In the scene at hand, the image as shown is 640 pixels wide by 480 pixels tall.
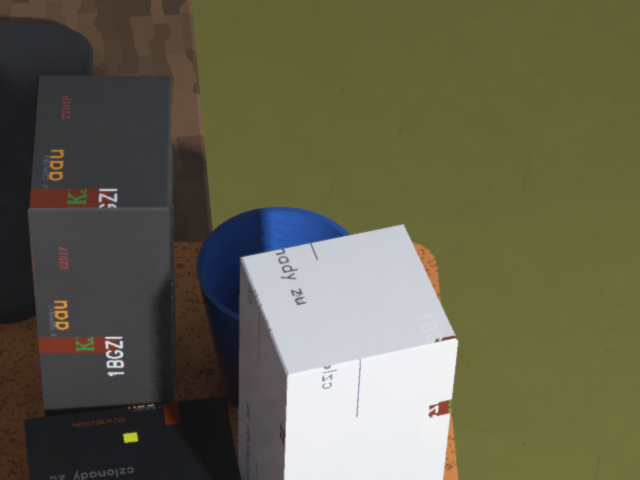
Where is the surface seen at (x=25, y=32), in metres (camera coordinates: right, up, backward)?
(-0.164, 0.115, -1.313)

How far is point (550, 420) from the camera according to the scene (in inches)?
81.31

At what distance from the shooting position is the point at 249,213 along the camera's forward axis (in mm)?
1122

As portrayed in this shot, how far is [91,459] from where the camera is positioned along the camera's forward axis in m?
1.044

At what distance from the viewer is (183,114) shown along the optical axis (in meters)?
1.286

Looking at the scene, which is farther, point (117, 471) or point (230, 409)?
point (230, 409)

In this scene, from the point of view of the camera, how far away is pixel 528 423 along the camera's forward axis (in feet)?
6.766

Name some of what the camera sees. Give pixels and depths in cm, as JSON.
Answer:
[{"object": "box", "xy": [103, 241], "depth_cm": 99.4}]

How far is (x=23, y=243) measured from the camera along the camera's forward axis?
3.939 feet

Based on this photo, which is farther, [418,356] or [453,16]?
[453,16]

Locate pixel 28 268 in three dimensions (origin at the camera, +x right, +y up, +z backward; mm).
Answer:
(-147, -14, -1189)

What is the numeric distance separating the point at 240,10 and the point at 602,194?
0.437 meters

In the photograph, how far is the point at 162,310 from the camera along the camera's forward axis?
1026 mm

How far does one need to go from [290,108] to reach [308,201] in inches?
5.14

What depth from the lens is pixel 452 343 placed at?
92.5cm

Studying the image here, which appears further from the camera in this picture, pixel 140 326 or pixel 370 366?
pixel 140 326

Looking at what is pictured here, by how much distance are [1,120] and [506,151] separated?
1096 mm

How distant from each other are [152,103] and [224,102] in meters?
1.314
